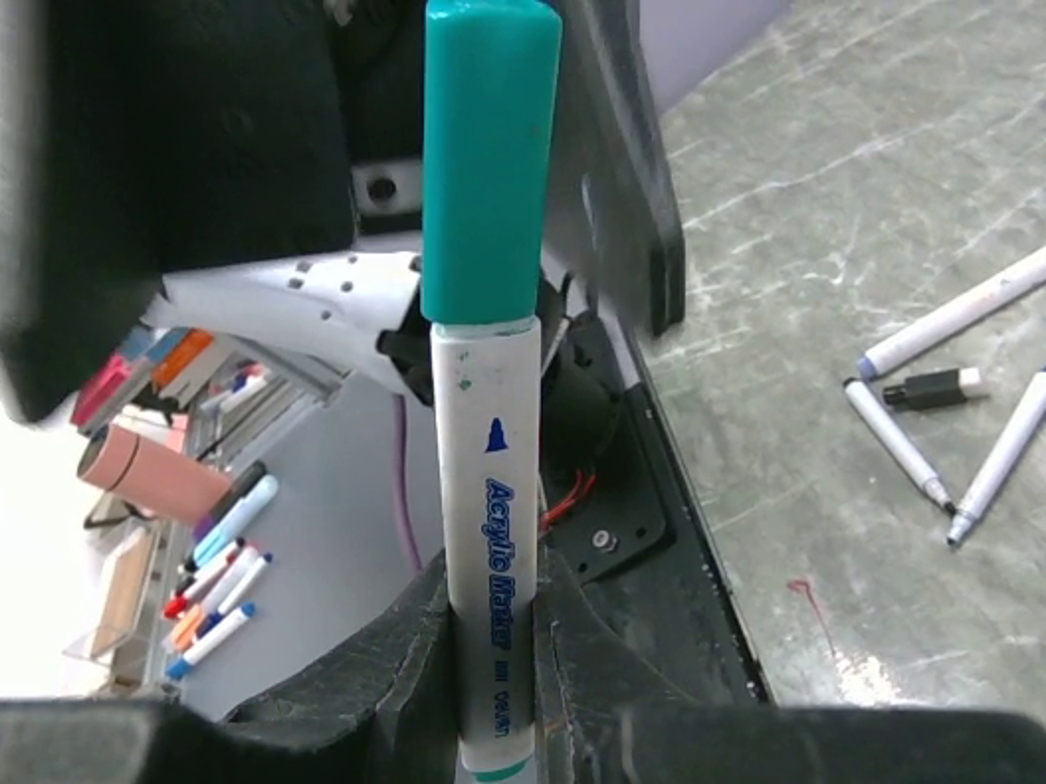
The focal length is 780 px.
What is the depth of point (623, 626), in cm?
40.6
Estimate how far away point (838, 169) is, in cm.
45.4
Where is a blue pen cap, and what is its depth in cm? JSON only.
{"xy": [492, 50], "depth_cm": 6.8}
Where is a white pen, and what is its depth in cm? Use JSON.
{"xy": [1041, 394], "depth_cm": 31.3}
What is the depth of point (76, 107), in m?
0.11
